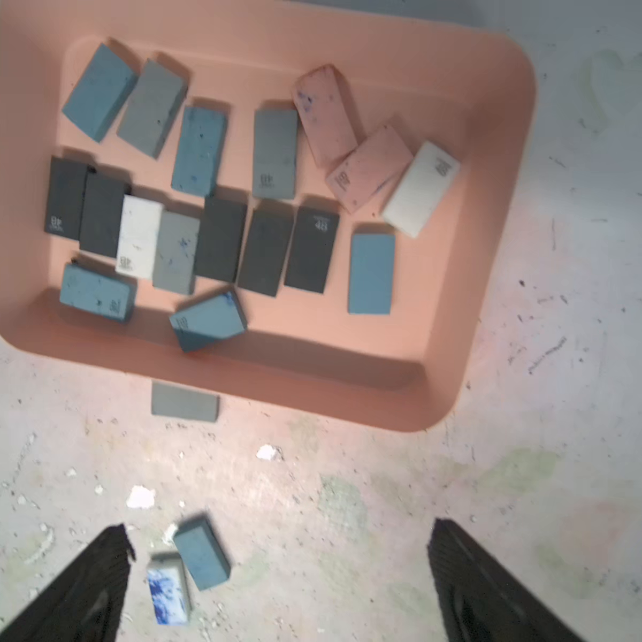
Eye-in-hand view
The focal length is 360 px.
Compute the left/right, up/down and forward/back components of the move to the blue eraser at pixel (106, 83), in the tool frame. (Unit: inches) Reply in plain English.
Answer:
The fingertips will meet the blue eraser at pixel (106, 83) after a gripper-frame move of 3.9 in left, 4.5 in up and 7.6 in forward.
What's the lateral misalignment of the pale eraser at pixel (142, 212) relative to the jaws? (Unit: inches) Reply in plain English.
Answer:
The arm's lateral step to align the jaws with the pale eraser at pixel (142, 212) is 3.2 in left.
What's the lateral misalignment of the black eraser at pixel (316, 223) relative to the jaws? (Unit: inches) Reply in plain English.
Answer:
The arm's lateral step to align the jaws with the black eraser at pixel (316, 223) is 1.1 in right.
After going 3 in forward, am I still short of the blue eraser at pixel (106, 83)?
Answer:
Yes.
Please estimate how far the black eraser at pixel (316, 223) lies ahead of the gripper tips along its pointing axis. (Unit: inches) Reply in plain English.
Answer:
Only counting the approach direction, the black eraser at pixel (316, 223) is forward of the fingertip plane by 6.1 in.
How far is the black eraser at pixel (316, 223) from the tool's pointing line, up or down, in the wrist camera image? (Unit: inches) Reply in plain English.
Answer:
In the gripper's frame, the black eraser at pixel (316, 223) sits relative to its pointing line, up or down, at 1.8 in up.
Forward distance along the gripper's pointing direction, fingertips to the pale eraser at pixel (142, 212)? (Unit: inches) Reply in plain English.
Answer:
To be level with the pale eraser at pixel (142, 212), the gripper must still advance 6.6 in.
